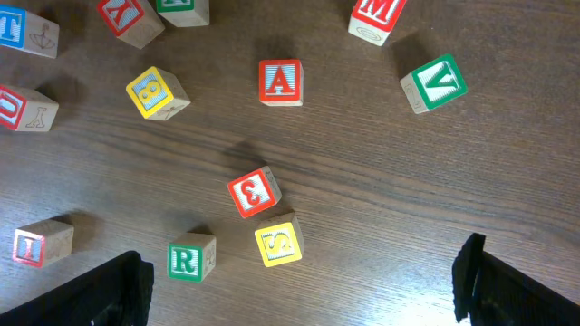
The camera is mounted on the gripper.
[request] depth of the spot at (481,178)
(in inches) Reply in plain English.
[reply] The distance between the lens and the spot at (481,178) is 9.2 in.
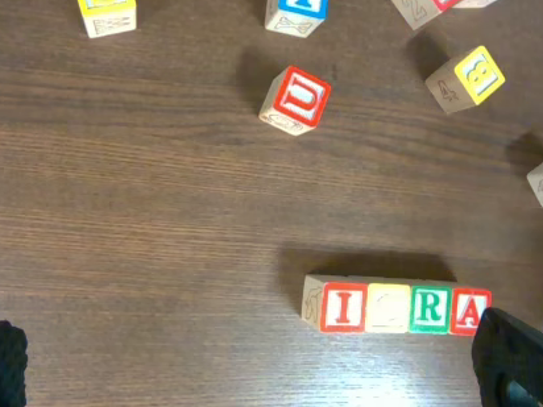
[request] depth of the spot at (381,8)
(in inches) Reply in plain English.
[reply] The distance between the lens and the spot at (381,8) is 12.2 in.
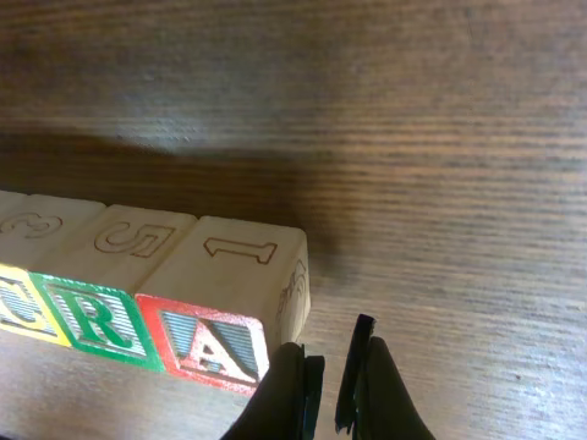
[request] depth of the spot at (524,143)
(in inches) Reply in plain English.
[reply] The distance between the lens and the spot at (524,143) is 2.9 in.
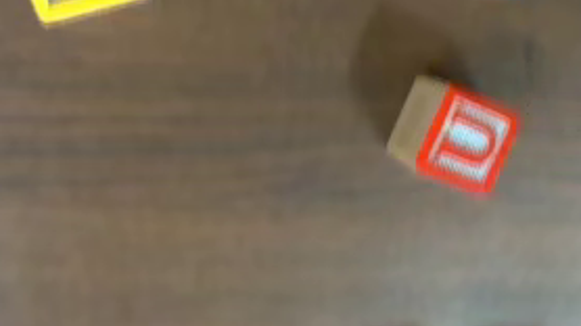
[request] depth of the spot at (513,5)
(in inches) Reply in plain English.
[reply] The distance between the lens and the spot at (513,5) is 9.5 in.
